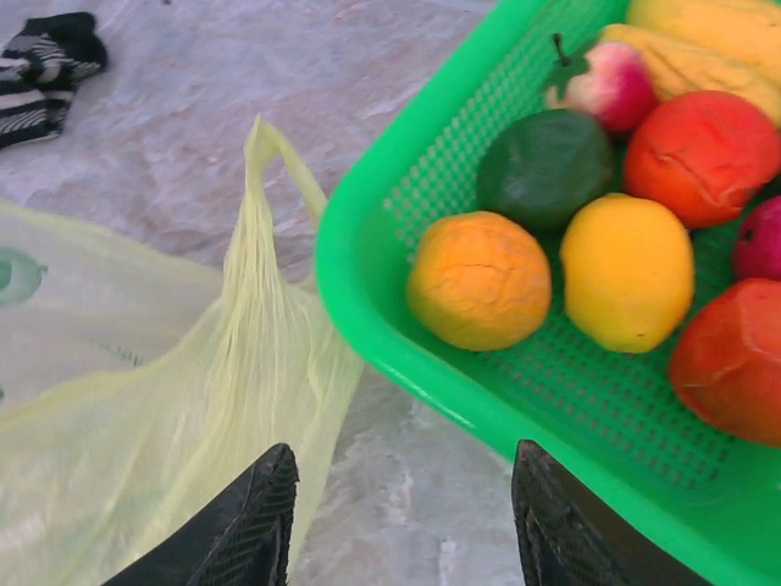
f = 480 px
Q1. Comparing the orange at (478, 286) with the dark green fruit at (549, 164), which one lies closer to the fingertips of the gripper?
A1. the orange

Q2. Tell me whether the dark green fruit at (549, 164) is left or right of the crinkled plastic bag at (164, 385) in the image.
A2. right

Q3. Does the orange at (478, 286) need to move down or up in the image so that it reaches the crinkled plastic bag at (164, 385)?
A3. down

